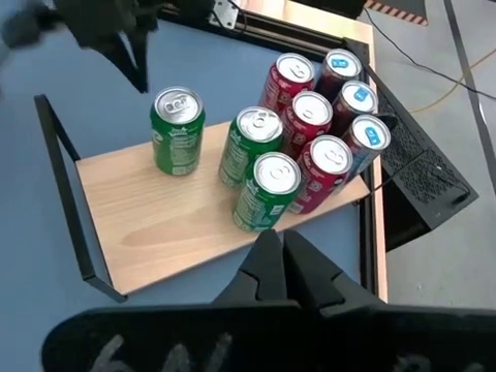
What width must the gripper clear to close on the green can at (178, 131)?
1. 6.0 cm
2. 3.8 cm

1

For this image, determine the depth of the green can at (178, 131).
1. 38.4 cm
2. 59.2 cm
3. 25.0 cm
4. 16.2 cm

1

